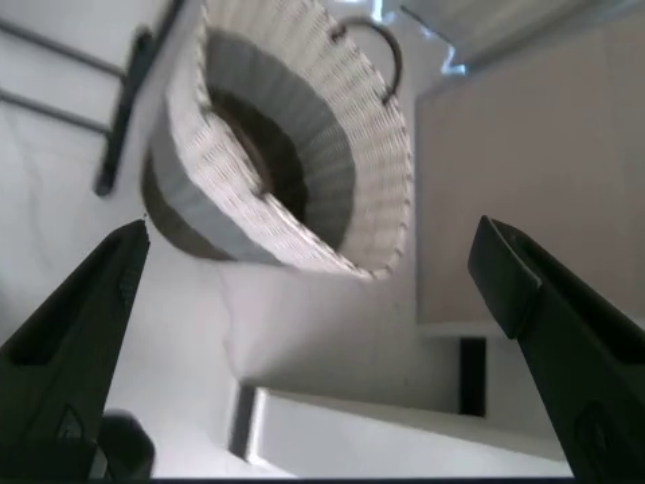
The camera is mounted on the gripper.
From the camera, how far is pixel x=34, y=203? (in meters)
0.782m from the camera.

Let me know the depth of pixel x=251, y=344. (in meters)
It's 1.017m away.

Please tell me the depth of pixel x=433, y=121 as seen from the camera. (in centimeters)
The camera is 147.4cm from pixel x=433, y=121.

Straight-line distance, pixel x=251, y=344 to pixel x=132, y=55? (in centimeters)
Somewhere around 71.4cm.

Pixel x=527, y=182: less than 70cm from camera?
No.

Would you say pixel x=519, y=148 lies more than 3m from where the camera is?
No.

